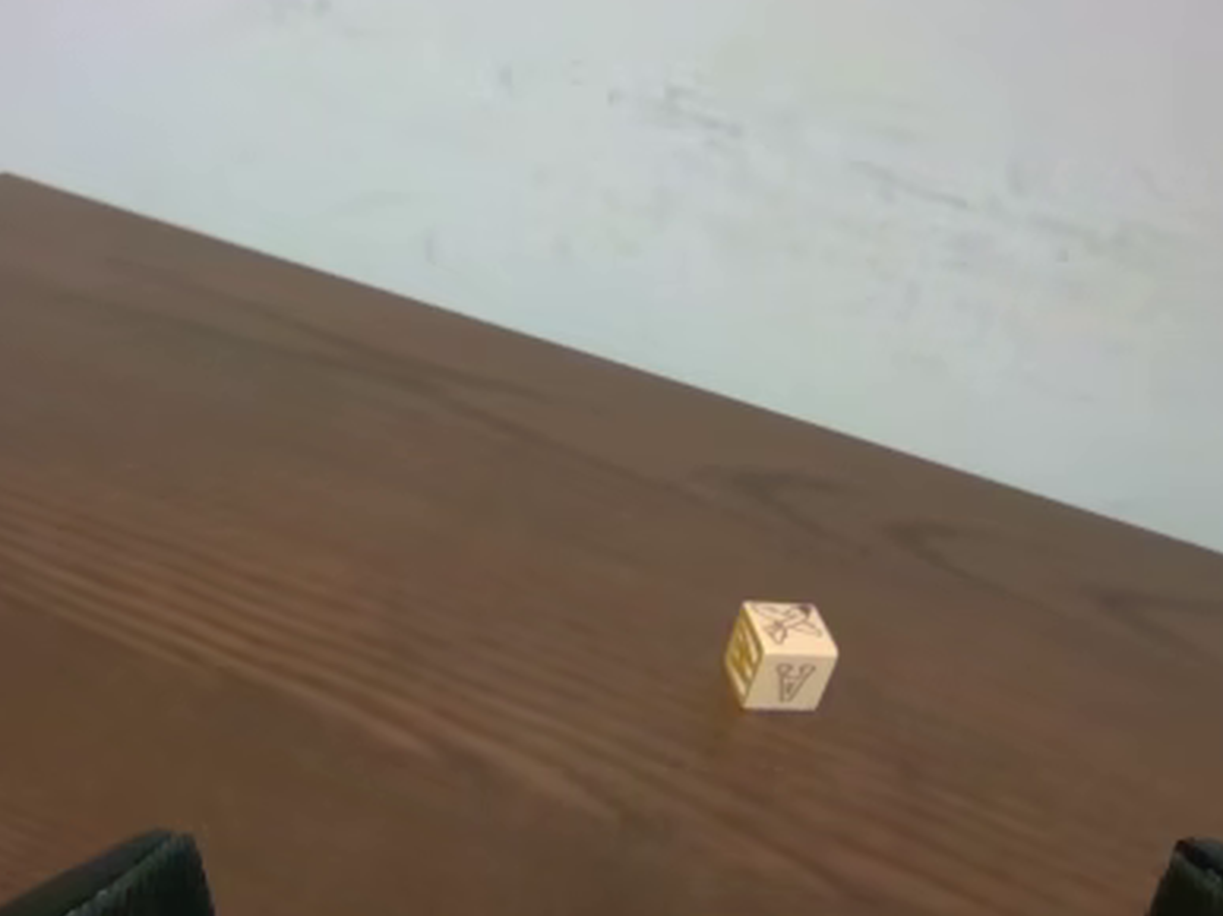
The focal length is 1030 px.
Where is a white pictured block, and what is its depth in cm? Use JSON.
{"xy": [778, 649], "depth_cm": 37.6}
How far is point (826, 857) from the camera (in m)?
0.334
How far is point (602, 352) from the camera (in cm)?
67.2
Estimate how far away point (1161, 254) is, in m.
0.577
